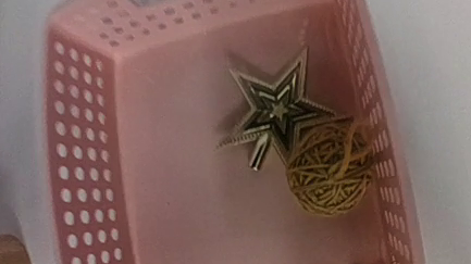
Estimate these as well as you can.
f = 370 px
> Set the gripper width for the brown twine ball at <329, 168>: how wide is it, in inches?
Probably around 1.9 in.
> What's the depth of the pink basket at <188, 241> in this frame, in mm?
Roughly 266 mm from the viewpoint.
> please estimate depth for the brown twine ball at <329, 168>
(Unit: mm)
Looks like 203 mm.
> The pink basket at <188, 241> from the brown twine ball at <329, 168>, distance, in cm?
~12.9 cm
